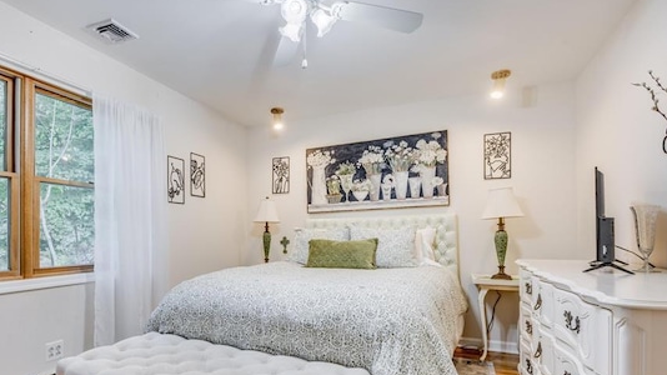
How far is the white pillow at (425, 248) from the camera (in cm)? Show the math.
Edges: (428, 226), (431, 265)
True span ~ 37.0 cm
Span in pixels = sqrt((431 - 428)**2 + (265 - 226)**2) = 39 px
Focal length ~ 350 px
Depth = focal length * true span / span in pixels = 350 * 37.0 / 39 = 332.1 cm
